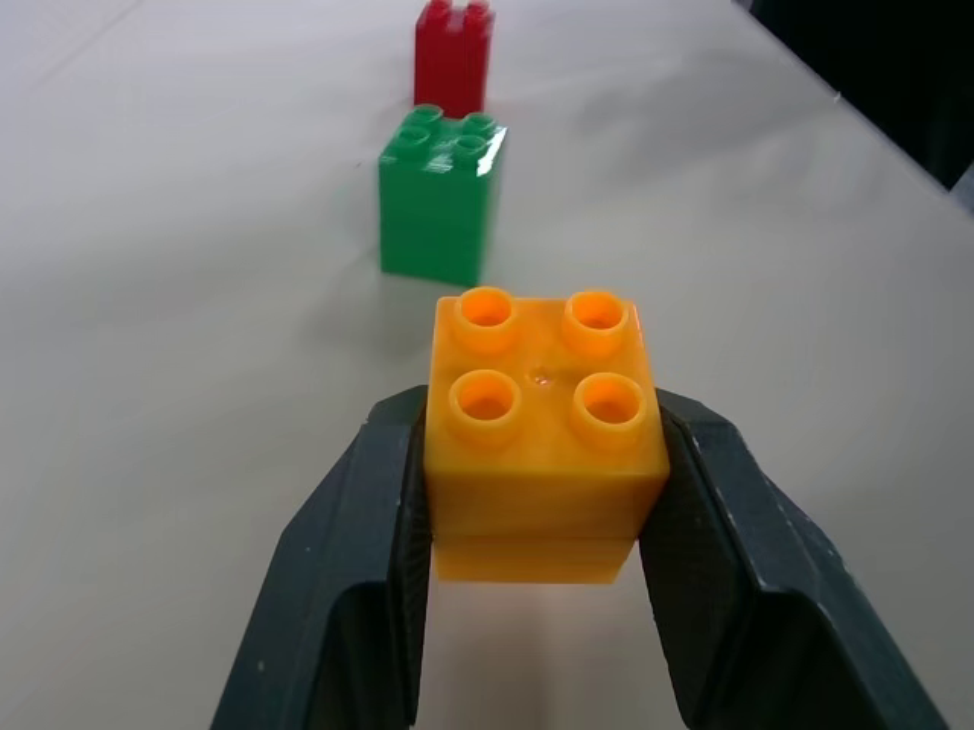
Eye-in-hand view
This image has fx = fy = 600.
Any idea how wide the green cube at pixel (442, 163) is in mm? 34mm
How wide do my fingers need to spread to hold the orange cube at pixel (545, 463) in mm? 31mm
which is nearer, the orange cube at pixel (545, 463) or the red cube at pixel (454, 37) The orange cube
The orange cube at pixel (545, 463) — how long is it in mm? 46mm
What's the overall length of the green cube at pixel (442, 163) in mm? 50mm
